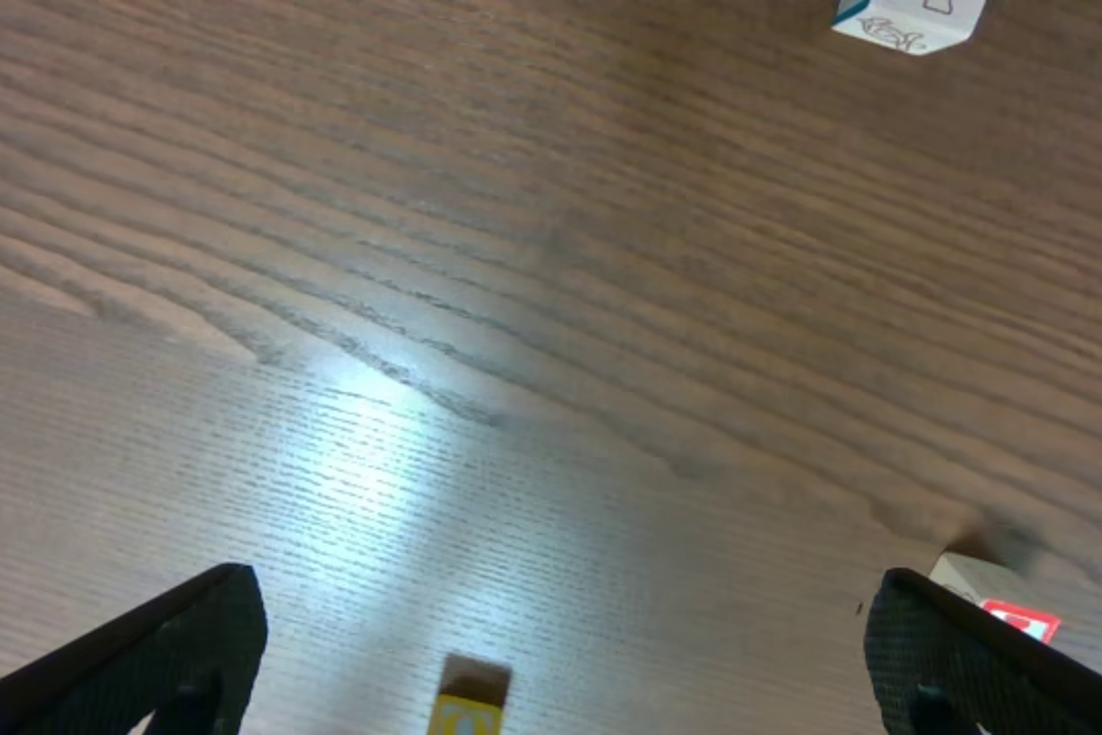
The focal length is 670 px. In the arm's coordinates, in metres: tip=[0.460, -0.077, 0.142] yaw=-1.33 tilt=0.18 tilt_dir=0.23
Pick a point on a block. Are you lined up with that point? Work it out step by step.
Block: at (915, 33)
Spot straight below the gripper: (555, 345)
Offset right in the image: about 0.103 m
Offset up in the image: about 0.100 m
Image right, in the arm's axes = (cos(yaw), sin(yaw)) = (cos(-1.33), sin(-1.33)) = (0.238, -0.971)
Image up, in the arm's axes = (-sin(yaw), cos(yaw)) = (0.971, 0.238)
Move = offset right * image right + offset up * image up = 0.103 * (0.238, -0.971) + 0.100 * (0.971, 0.238) = (0.122, -0.076) m
New position = tip + move = (0.460, -0.077) + (0.122, -0.076) = (0.582, -0.153) m
Length of the move = sqrt(0.122^2 + (-0.076)^2) = 0.144 m
Lined up (within 0.02 m)? 0.144 >= 0.02, so no
